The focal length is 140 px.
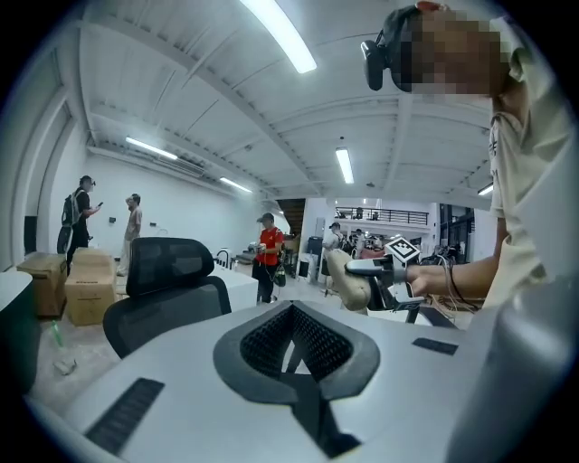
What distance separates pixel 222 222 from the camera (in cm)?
463.4

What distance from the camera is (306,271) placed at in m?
3.71

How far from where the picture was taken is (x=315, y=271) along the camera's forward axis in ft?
12.75

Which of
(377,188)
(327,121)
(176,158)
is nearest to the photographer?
(327,121)

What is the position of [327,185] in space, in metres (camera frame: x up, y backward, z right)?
(1.449, -3.927, 1.154)

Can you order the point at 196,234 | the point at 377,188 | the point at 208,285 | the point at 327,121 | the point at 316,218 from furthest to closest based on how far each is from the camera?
the point at 316,218 → the point at 196,234 → the point at 377,188 → the point at 327,121 → the point at 208,285

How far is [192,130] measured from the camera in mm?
1882

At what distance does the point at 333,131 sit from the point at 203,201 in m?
4.18

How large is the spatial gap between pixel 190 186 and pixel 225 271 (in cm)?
337.8

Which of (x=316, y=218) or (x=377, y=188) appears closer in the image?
(x=377, y=188)

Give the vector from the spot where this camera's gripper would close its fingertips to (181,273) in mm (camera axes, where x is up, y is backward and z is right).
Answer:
(-97, -308, -409)

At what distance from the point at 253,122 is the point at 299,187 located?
2873 millimetres

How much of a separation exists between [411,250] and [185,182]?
492.4cm

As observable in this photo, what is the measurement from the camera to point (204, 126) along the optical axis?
1815 millimetres

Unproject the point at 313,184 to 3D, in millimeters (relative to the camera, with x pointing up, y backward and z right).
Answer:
(1372, -3611, 676)

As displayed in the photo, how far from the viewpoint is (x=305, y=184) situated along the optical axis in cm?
401.9

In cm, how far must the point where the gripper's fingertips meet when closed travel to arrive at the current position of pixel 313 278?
400.1

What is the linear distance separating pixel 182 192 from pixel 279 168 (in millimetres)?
2974

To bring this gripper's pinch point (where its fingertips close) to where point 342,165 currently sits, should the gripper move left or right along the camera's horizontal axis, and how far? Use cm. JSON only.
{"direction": "right", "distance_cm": 95.7}

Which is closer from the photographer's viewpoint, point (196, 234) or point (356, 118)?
point (356, 118)

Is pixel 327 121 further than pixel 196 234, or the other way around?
pixel 196 234

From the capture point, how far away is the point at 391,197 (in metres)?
3.11

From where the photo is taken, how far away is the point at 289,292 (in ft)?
9.48

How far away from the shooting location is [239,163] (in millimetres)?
3171

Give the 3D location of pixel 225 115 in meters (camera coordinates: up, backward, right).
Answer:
(1.858, -1.619, -0.993)

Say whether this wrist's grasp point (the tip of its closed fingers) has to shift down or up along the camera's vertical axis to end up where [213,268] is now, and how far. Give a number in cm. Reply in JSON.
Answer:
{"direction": "down", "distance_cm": 9.9}

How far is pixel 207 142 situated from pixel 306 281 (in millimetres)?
4194
